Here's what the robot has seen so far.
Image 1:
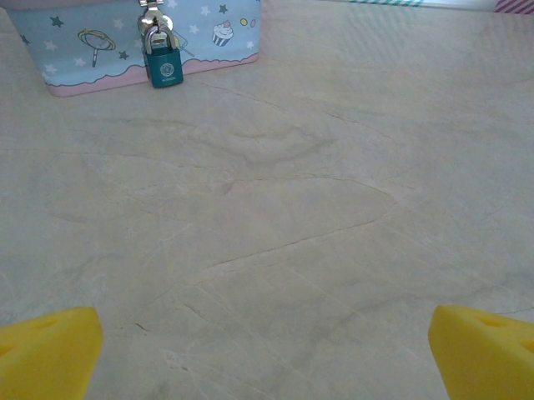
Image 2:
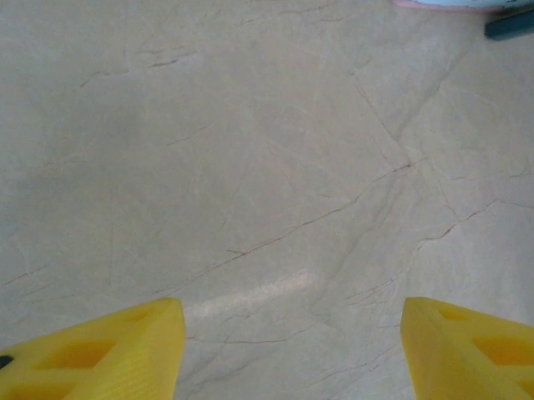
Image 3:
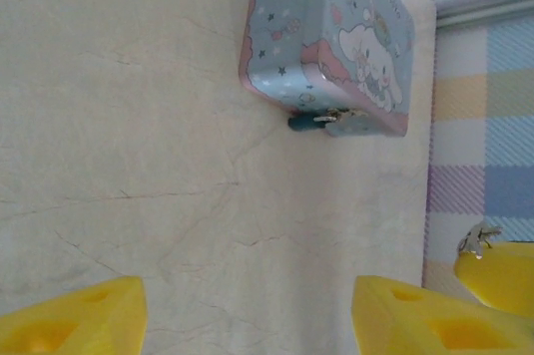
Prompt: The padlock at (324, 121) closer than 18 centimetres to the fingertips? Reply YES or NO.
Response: NO

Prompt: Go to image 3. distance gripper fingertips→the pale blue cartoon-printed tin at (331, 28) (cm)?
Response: About 22.4 centimetres from the pale blue cartoon-printed tin at (331, 28).

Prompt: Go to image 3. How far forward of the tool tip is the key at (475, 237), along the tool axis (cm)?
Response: 7.2 centimetres ahead.

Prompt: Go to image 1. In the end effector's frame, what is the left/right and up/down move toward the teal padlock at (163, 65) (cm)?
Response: That's 7.3 centimetres to the left and 5.7 centimetres up.

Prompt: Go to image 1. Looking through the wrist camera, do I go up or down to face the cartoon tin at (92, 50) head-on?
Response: Head up to aim at the cartoon tin at (92, 50).

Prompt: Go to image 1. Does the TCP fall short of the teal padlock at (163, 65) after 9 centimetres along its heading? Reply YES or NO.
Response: YES

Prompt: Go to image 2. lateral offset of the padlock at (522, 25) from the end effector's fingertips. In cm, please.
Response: I'd say 11.6 centimetres to the right.

